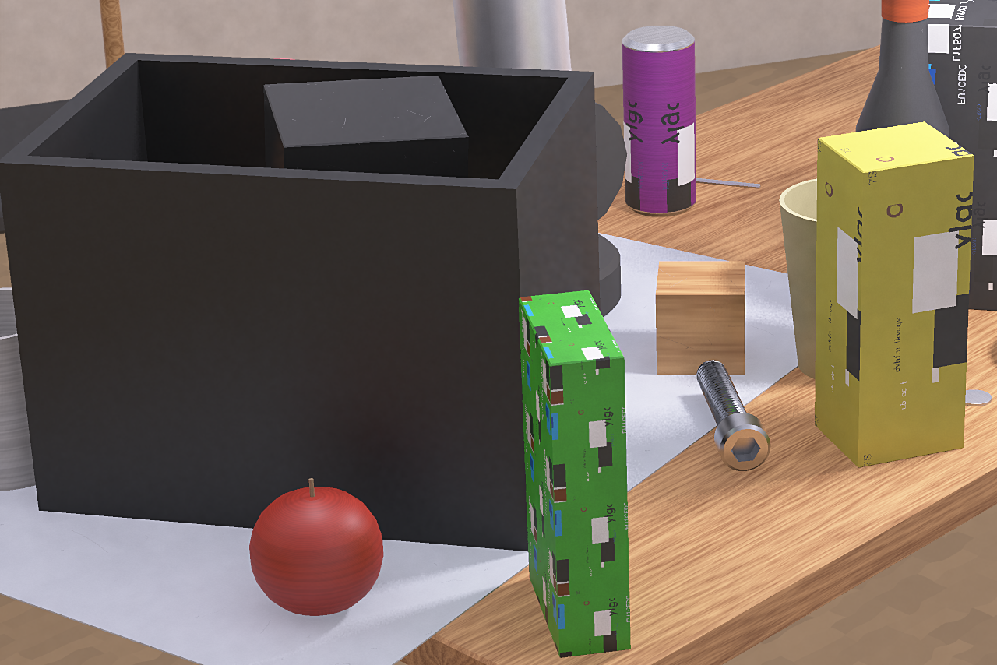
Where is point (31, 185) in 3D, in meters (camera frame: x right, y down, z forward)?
(-0.262, -0.082, 1.507)

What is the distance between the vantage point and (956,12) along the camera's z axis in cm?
176.4

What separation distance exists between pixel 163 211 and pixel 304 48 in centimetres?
351.7

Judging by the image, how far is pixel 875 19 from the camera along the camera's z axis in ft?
17.49

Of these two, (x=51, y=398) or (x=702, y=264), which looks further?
(x=702, y=264)

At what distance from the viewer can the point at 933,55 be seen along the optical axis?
1.75 metres

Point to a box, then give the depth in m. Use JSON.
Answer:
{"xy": [576, 472], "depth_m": 1.375}

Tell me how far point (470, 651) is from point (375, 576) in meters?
0.07

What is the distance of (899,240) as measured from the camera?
1.55m

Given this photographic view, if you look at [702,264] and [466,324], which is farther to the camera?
[702,264]

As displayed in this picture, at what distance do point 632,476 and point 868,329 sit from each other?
0.543ft

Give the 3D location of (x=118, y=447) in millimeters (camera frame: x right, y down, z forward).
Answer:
(-221, 67, 1563)

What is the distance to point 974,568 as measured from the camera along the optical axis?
340.1cm

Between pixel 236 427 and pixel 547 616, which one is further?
pixel 236 427

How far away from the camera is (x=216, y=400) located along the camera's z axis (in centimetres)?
153.4

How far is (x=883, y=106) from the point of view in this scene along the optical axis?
5.637 feet

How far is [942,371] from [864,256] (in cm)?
9.7

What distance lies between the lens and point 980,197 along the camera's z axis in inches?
70.11
